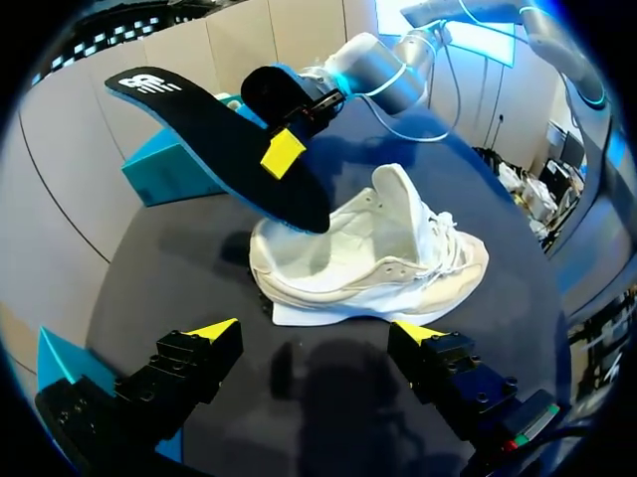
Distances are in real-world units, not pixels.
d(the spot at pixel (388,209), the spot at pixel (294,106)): 15.5 centimeters
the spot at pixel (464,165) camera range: 41.0 centimeters
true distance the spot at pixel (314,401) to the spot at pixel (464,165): 57.6 centimeters
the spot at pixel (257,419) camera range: 16.5 centimeters
